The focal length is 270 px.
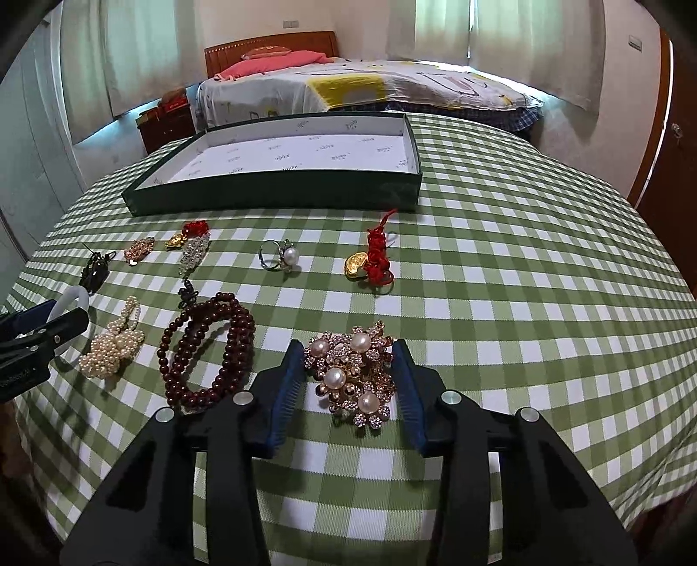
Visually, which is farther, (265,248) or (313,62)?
(313,62)

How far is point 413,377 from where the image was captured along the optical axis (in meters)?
0.090

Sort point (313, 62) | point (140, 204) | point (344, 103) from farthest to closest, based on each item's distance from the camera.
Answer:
1. point (313, 62)
2. point (344, 103)
3. point (140, 204)

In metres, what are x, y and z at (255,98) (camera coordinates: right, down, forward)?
(-0.326, -0.637, 0.739)

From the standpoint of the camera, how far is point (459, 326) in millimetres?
140

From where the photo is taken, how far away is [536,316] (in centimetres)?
14.0

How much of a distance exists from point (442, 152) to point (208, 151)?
1.189 ft

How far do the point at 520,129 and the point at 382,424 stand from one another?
1541 millimetres

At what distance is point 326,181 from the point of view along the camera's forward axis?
19.9 centimetres

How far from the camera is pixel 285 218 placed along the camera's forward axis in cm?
21.4

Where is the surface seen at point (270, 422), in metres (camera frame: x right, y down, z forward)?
(-0.023, 0.042, 0.070)

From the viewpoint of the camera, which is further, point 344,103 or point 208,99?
point 208,99

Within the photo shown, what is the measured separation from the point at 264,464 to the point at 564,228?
31.0cm

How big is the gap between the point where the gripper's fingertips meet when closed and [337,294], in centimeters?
4.2

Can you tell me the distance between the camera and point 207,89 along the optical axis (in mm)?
1399

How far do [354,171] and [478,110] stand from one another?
39.46 inches

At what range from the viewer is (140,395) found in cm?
11.1

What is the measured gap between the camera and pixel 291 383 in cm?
9.2

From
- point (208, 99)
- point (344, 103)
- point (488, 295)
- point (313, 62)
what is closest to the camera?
point (488, 295)

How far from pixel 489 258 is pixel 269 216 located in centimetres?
17.8

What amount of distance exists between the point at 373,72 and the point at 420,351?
2.992ft

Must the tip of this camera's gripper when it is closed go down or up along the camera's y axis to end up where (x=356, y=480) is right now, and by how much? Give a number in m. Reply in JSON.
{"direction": "down", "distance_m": 0.048}

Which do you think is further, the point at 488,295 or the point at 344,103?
the point at 344,103

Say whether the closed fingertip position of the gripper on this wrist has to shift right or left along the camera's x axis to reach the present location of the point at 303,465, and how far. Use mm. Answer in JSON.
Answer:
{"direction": "left", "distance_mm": 20}

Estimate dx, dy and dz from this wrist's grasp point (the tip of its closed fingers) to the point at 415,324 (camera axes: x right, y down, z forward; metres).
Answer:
(0.036, -0.013, 0.014)

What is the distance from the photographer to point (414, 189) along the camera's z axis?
0.642ft

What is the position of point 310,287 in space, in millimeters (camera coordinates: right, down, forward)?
(-23, 4, 164)
